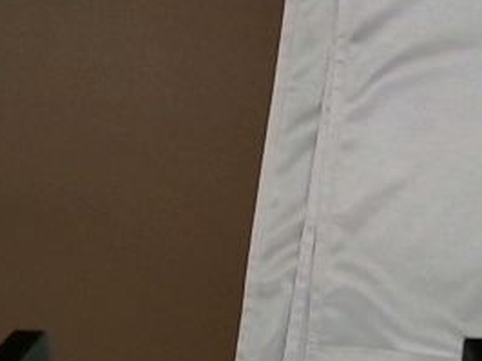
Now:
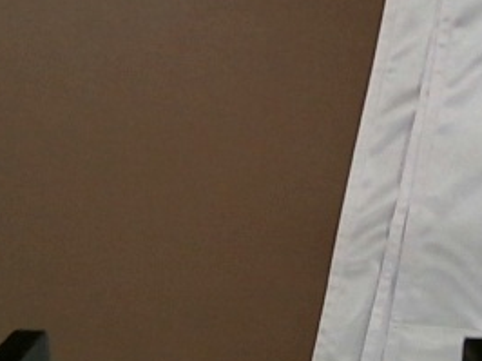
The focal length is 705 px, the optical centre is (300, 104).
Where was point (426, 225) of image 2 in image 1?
[337, 243]
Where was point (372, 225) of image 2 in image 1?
[282, 245]
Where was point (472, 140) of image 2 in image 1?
[377, 155]
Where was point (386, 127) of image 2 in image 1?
[291, 146]
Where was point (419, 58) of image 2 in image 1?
[319, 76]
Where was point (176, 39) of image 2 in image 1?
[86, 70]
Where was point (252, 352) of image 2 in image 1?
out of view
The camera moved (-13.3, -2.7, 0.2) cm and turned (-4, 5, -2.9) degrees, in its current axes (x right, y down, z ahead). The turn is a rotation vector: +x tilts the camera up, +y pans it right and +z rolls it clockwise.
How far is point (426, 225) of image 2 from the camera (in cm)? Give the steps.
In image 1: (337, 243)
Lens distortion: small
Corrected for the turn = (337, 243) rotated by (4, -5, 2.9) degrees = (270, 193)
Parallax in x = 270 - 426 = -156 px
Pixels from centre = 270 - 300 = -30 px
Depth = (focal length * move right - pixels from centre * move ahead) / parallax = (705 * (-13.3) - (-30) * 0.2) / (-156) = (-9376.5 - (-6)) / (-156) = -9370.5 / (-156) = 60.1 cm
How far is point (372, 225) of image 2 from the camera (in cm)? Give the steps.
In image 1: (282, 245)
Lens distortion: small
Corrected for the turn = (282, 245) rotated by (4, -5, 2.9) degrees = (215, 193)
Parallax in x = 215 - 372 = -157 px
Pixels from centre = 215 - 300 = -85 px
Depth = (focal length * move right - pixels from centre * move ahead) / parallax = (705 * (-13.3) - (-85) * 0.2) / (-157) = (-9376.5 - (-17)) / (-157) = -9359.5 / (-157) = 59.6 cm
